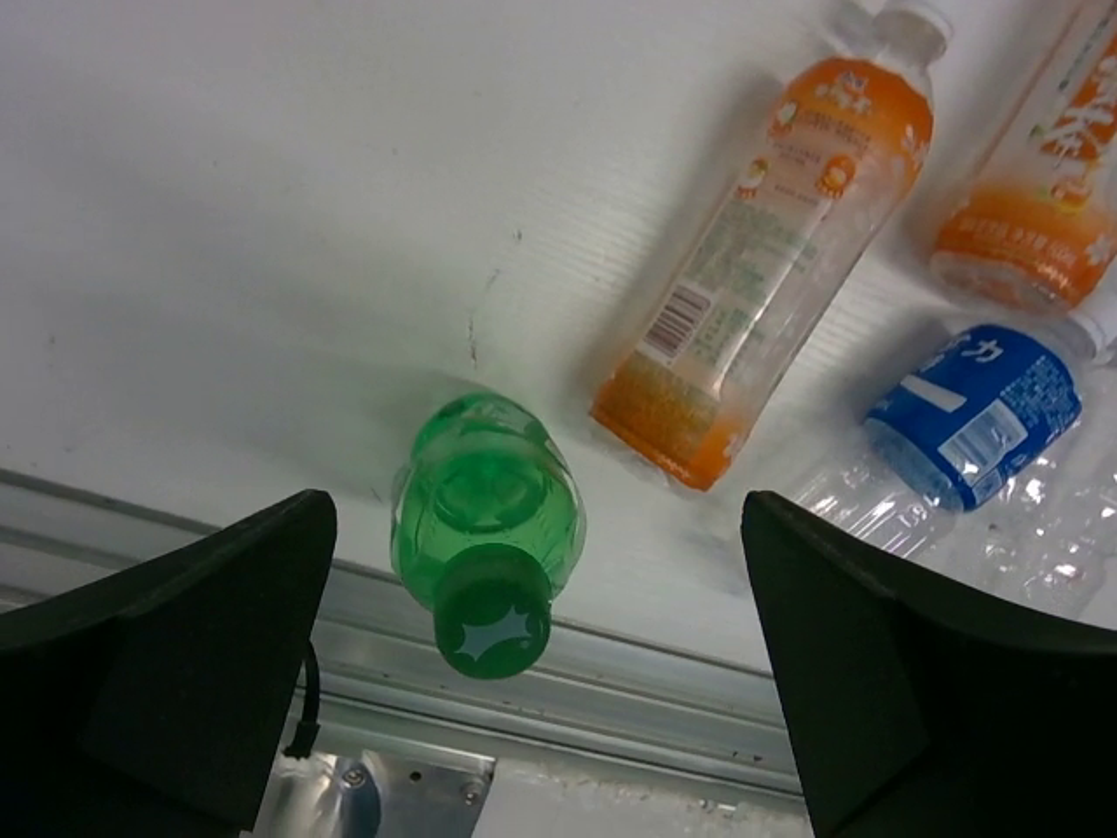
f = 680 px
What is the depth value of the orange bottle near (840,152) (centimeters)? Answer in JSON. Answer: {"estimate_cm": 24.7}
would the blue label be more than 4cm across
Answer in JSON. Answer: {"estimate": true}
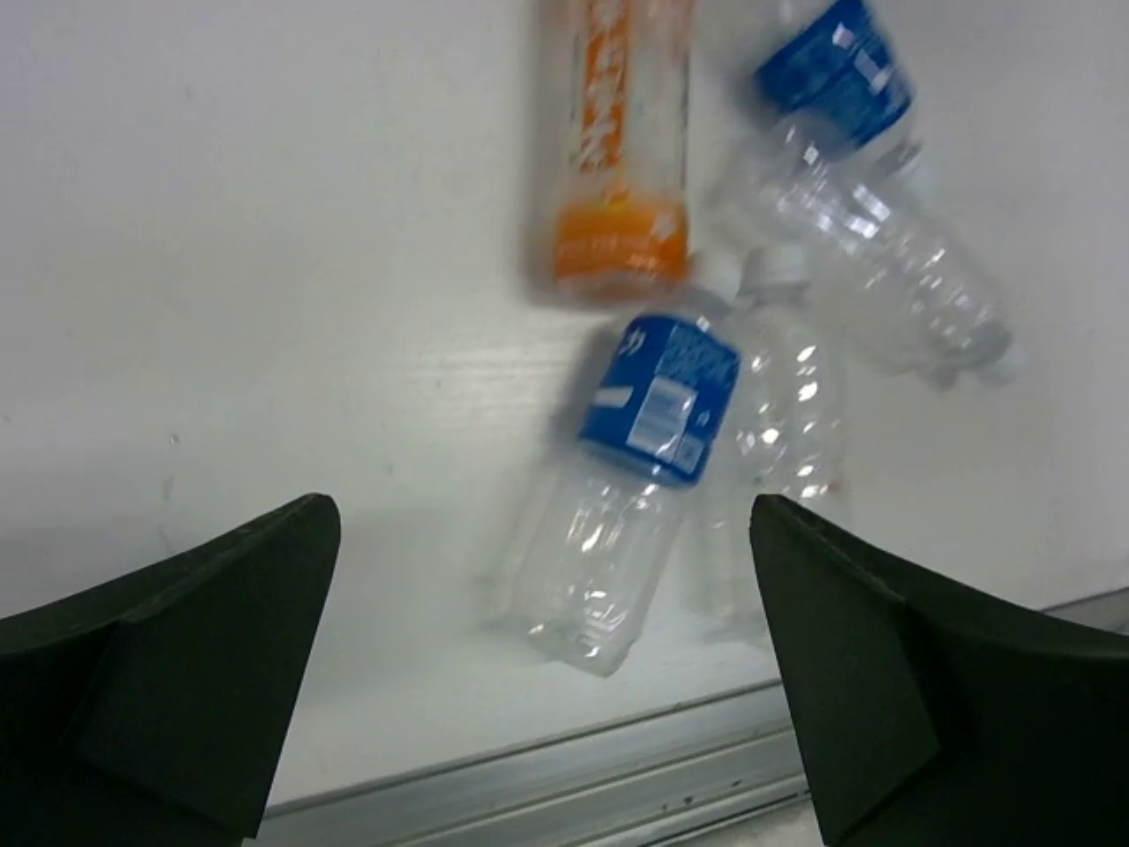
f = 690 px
What is the depth value of the blue label near (660,404) (centimeters)? Answer in JSON. Answer: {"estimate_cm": 31.0}
would the blue-labelled bottle near (618,507) be more than 10cm across
Answer in JSON. Answer: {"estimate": false}
